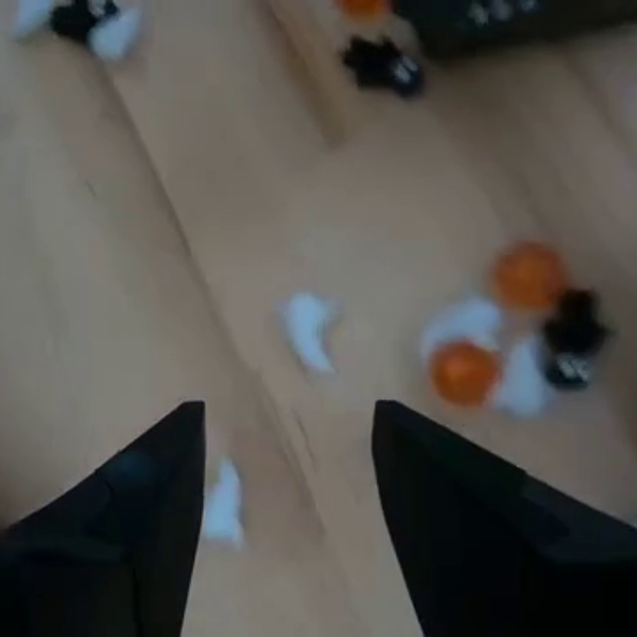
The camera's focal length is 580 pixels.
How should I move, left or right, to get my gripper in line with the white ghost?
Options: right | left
right
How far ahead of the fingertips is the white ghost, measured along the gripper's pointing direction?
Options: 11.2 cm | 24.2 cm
11.2 cm
